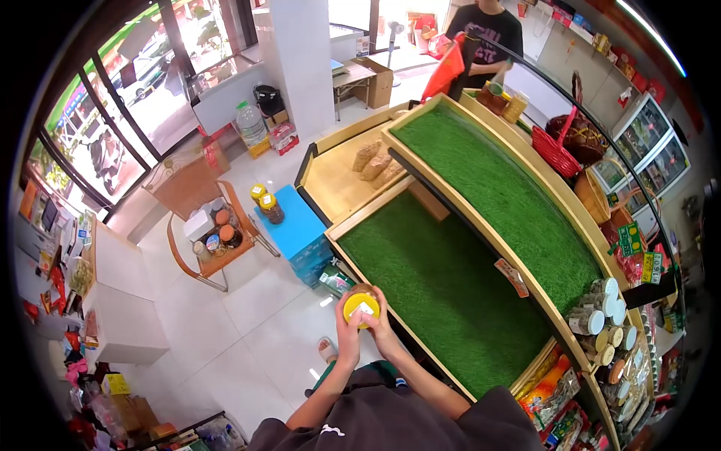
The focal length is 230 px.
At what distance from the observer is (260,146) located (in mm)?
2014

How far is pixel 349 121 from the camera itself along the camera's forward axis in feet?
7.978

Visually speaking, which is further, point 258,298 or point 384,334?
point 258,298

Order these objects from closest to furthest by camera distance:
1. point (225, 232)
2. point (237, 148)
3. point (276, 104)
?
point (225, 232)
point (276, 104)
point (237, 148)

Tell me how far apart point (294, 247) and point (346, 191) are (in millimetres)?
428

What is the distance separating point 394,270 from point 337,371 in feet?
2.085

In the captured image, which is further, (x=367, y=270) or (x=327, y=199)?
(x=327, y=199)

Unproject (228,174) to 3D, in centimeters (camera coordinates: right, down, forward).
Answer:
(-132.4, -58.7, 185.0)

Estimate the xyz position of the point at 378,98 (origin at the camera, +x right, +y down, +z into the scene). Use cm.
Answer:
(13.1, -166.5, 242.6)

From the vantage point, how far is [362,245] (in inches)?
41.48

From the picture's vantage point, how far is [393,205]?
1.103 m

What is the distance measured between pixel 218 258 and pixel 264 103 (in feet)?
4.811

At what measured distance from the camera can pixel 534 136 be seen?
0.676 metres

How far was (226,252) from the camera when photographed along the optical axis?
1202 mm

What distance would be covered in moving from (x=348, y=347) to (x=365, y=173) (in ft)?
3.275

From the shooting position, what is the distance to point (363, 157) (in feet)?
3.804

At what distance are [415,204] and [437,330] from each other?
593 millimetres

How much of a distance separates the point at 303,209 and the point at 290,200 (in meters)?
0.099

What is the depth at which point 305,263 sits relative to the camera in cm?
117.3

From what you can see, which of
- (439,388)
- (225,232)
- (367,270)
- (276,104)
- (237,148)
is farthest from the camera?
(237,148)

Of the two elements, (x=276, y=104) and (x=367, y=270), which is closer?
(x=367, y=270)

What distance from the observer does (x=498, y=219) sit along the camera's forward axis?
25.92 inches

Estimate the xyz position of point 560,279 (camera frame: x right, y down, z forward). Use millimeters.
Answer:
(660, 147, 580)
